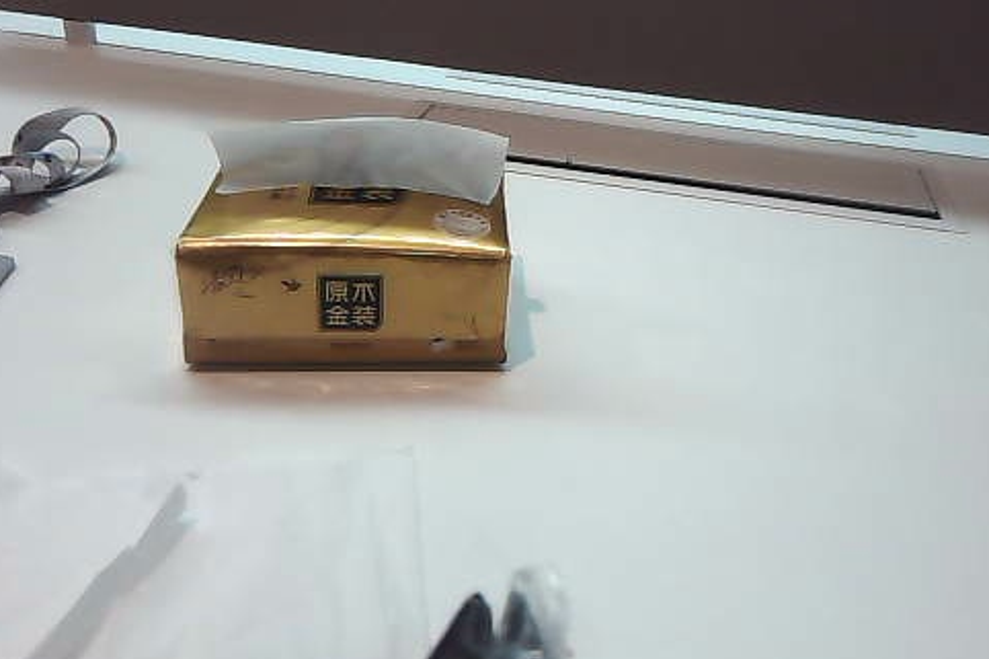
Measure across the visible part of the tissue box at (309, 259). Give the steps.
Actual size: about 13.2 cm
Opposite edges: (177, 256), (509, 266)
Apparent size = sqrt((509 - 177)^2 + (266 - 256)^2) = 332 px
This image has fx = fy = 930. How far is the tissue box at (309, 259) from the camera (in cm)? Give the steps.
Depth = focal length * actual size / apparent size = 930 * 13.2 / 332 = 37.0 cm
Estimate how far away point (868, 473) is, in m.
0.373
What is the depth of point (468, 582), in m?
0.306
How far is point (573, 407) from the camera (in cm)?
39.4
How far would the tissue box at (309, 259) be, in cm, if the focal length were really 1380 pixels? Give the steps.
Depth = focal length * actual size / apparent size = 1380 * 13.2 / 332 = 54.9 cm
